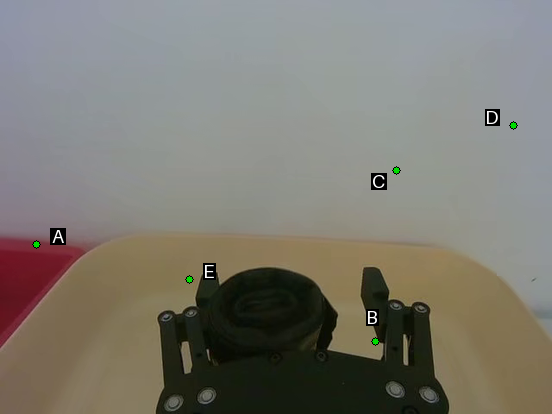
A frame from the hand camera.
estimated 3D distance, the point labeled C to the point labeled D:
83 millimeters
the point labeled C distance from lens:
263 millimeters
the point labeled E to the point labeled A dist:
139 millimeters
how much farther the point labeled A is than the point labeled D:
69 millimeters
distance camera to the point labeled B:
301 millimeters
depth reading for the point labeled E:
329 millimeters
